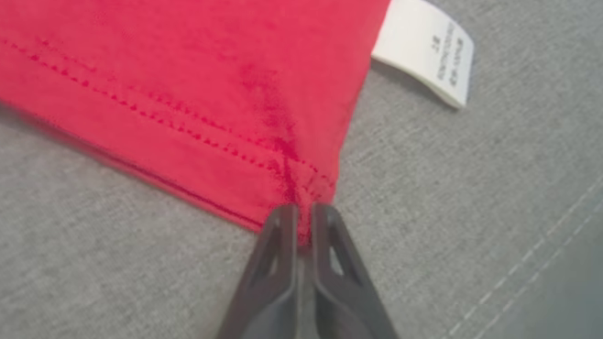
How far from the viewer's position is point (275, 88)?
0.381ft

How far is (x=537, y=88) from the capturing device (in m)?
0.143

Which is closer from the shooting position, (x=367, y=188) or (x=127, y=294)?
(x=127, y=294)

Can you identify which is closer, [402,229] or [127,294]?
[127,294]

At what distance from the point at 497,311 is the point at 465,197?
1.18 inches

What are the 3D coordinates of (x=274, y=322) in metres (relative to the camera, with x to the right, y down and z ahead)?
(-0.004, 0.025, 0.072)

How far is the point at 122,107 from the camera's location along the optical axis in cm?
10.2

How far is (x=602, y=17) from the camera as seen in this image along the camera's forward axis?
6.62 inches

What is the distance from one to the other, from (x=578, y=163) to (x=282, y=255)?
0.346 ft

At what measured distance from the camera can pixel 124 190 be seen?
0.095 meters

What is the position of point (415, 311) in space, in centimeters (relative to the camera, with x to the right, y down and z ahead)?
(2.7, 3.3, 10.4)

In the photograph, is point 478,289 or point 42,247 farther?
point 478,289

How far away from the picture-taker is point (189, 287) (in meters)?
0.091

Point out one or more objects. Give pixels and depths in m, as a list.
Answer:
- white care label [428, 49]: 0.127 m

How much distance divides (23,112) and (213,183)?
0.043m

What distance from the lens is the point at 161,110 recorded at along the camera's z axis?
105 millimetres

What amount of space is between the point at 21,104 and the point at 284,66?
0.199ft

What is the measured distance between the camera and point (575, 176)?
135 millimetres
